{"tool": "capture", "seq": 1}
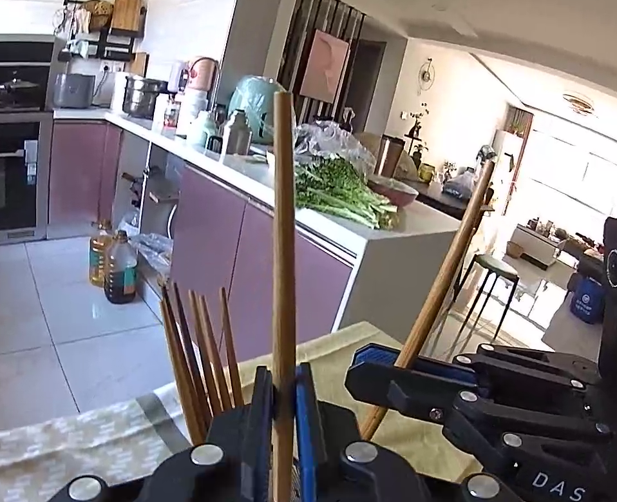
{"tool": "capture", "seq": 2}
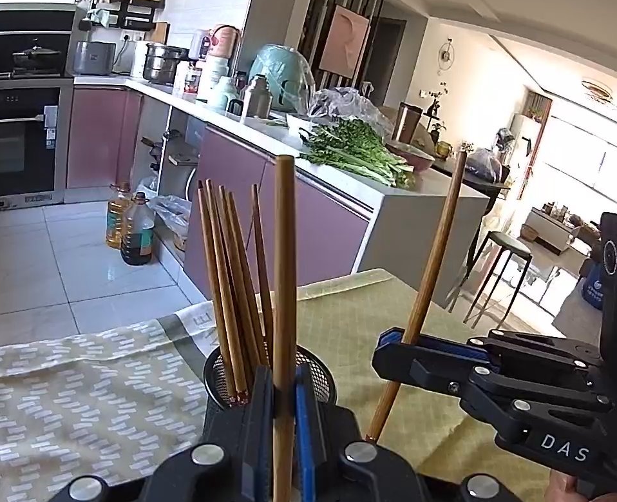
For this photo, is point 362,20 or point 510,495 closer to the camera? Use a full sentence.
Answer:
In the comparison between point 362,20 and point 510,495, the closer to the camera is point 510,495.
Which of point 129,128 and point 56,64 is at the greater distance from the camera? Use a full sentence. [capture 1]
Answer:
Depth comparison of point 129,128 and point 56,64: the farther is point 56,64.
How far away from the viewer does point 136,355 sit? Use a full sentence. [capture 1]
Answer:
Point 136,355 appears at a camera distance of 1.47 meters.
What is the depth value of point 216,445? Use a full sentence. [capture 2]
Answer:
Point 216,445 is at a depth of 0.08 meters.
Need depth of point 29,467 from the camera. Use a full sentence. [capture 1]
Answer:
Judging by eye, point 29,467 is 0.25 meters from the camera.
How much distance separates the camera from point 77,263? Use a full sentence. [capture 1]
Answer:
The distance from the camera to point 77,263 is 1.95 meters.
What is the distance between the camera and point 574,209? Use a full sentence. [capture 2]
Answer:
The distance between the lens and point 574,209 is 5.13 meters.
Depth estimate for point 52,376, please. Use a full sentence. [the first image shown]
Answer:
From where the picture was taken, point 52,376 is about 1.20 meters away.
